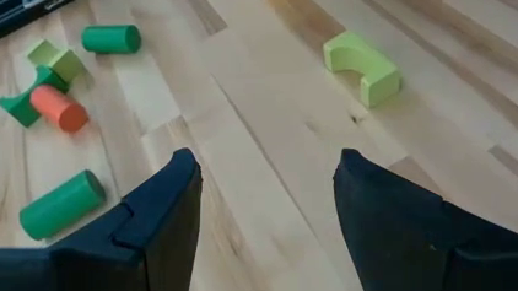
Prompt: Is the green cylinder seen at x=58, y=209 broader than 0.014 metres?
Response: Yes.

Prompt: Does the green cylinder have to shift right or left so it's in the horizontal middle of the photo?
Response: right

